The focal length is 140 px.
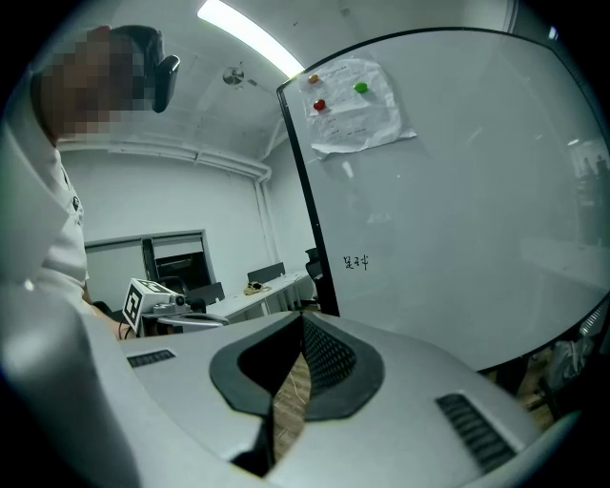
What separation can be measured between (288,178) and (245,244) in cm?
144.7

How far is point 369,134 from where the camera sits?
23.2 centimetres

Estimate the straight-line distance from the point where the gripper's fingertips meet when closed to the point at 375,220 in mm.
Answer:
221

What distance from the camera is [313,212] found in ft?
1.034

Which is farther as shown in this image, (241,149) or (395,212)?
(241,149)

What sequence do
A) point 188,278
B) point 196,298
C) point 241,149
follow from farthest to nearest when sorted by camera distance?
point 241,149 → point 188,278 → point 196,298

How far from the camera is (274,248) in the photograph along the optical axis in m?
2.812

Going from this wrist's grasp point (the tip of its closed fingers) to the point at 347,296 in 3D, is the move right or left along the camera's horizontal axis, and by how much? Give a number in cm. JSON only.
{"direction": "right", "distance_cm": 9.8}

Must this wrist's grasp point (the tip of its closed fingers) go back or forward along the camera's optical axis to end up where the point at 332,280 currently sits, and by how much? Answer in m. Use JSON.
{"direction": "forward", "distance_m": 0.204}

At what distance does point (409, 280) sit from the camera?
232 millimetres

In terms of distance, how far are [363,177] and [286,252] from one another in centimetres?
259.9

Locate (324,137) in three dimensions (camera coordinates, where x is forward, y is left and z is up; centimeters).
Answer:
(27.7, -4.2, 22.9)

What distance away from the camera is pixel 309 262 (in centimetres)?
175.7

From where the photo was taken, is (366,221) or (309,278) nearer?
(366,221)

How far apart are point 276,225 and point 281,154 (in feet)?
4.690

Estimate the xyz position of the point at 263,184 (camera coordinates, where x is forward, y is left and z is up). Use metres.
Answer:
(2.839, 0.879, 1.192)

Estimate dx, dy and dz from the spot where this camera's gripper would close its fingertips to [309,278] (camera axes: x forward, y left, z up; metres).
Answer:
(2.508, -0.076, -0.641)

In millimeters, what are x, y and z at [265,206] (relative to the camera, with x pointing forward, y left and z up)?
(2854, 822, 718)

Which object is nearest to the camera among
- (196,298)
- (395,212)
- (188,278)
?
(395,212)

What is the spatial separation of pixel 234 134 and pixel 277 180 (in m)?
1.211

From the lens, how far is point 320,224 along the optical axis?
1.017 ft

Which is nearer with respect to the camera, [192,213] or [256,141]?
[192,213]

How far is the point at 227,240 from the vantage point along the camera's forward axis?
7.030ft

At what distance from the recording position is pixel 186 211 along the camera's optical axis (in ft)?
5.562

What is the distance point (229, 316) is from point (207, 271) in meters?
0.994

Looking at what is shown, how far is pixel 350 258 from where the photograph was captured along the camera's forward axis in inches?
11.24

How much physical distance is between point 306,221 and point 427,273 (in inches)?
91.61
